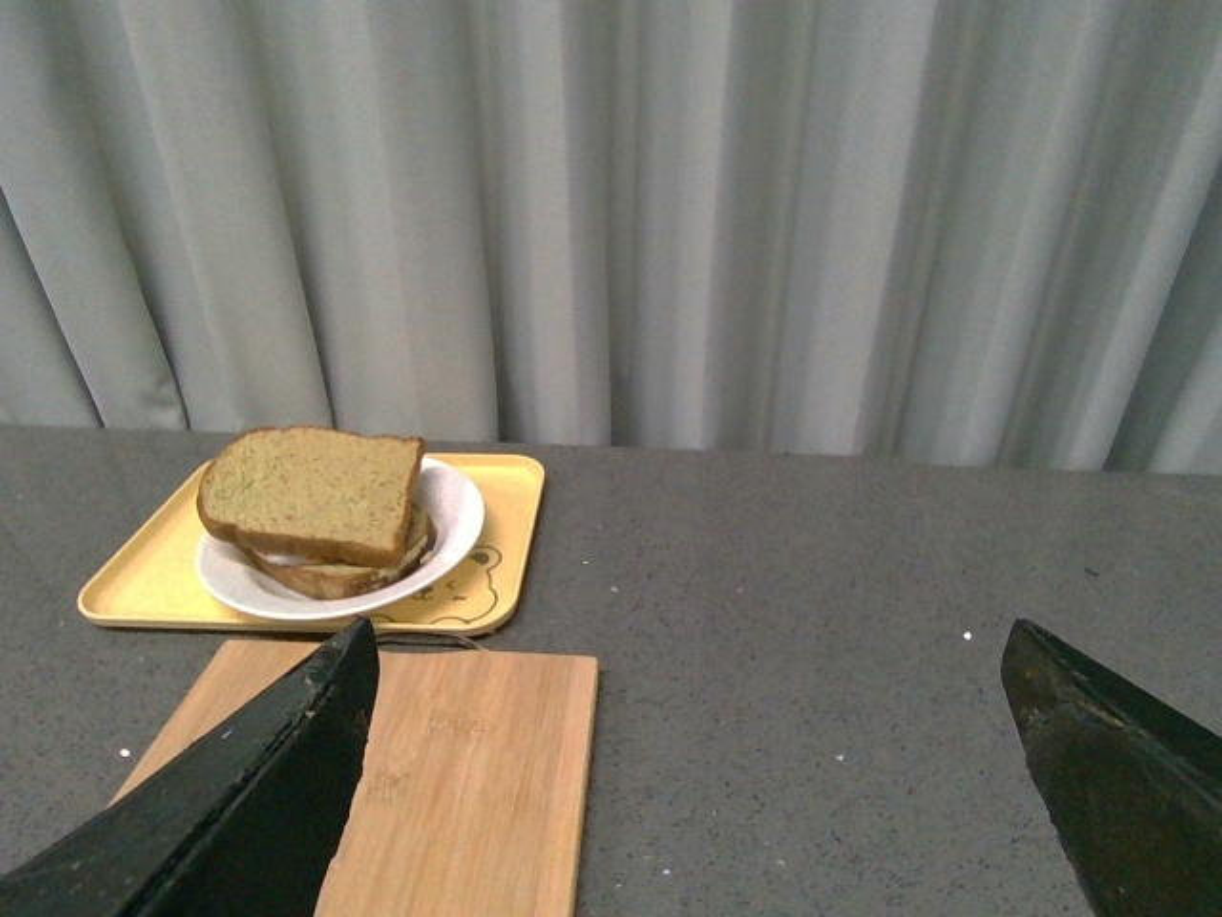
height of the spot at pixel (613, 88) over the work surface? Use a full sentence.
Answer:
Measured up from the work surface, the spot at pixel (613, 88) is at 12.1 inches.
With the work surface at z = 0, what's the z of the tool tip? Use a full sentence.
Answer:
The tool tip's height over the work surface is 10.9 inches.
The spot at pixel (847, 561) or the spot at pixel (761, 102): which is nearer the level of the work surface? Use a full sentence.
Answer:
Of the spot at pixel (847, 561) and the spot at pixel (761, 102), the spot at pixel (847, 561) is lower.
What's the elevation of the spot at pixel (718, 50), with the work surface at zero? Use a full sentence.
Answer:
Measured up from the work surface, the spot at pixel (718, 50) is at 13.1 inches.
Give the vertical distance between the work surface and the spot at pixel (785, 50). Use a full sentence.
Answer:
Measured up from the work surface, the spot at pixel (785, 50) is at 13.1 inches.
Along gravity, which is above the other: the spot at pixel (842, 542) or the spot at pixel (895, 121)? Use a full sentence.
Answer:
Of the spot at pixel (842, 542) and the spot at pixel (895, 121), the spot at pixel (895, 121) is higher.
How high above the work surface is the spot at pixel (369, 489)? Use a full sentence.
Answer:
Measured up from the work surface, the spot at pixel (369, 489) is at 3.2 inches.
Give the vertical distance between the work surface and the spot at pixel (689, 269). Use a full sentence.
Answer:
The spot at pixel (689, 269) is 6.6 inches above the work surface.
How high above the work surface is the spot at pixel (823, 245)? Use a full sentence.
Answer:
The spot at pixel (823, 245) is 7.4 inches above the work surface.
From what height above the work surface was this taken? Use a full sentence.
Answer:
The lens's height over the work surface is 13.7 inches.
